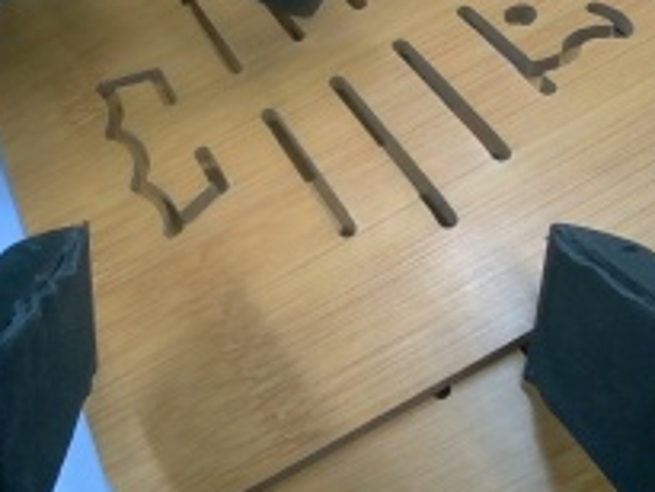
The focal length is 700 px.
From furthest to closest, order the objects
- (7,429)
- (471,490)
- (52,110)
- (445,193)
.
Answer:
(52,110) → (445,193) → (471,490) → (7,429)

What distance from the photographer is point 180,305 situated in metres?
0.12

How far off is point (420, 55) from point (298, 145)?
32 millimetres

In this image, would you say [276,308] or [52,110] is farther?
[52,110]

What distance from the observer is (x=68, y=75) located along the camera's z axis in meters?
0.16

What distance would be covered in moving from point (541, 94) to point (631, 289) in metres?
0.07

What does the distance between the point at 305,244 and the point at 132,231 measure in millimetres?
33

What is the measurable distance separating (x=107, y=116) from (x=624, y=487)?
0.396 ft

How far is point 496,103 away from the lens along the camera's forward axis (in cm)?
13.4

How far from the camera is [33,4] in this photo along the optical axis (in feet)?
0.57

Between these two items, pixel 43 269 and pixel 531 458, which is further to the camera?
pixel 531 458

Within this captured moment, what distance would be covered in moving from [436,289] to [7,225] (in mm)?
95

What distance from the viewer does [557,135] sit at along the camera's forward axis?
12.9 centimetres

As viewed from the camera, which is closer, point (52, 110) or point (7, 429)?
point (7, 429)

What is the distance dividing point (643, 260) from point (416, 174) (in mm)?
53

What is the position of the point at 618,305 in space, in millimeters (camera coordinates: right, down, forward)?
(30, 6, 77)

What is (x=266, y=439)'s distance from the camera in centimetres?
10.9

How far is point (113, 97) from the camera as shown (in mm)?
152

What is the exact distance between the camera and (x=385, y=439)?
0.11 meters

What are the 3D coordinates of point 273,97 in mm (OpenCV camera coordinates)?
(-12, -31, 144)

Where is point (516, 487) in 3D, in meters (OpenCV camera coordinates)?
(0.026, 0.034, 0.102)

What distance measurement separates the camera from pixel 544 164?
0.13 metres

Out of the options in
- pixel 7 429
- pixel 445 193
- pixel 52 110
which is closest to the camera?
pixel 7 429
